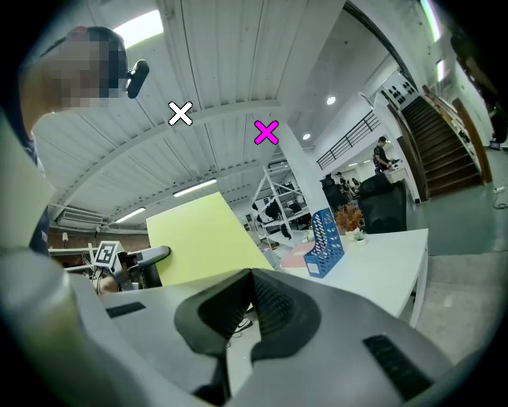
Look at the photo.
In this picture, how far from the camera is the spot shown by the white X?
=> The spot shown by the white X sits about 128 cm away.
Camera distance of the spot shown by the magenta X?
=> That's 238 cm.
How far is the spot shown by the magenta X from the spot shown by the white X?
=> About 173 cm, straight-line.
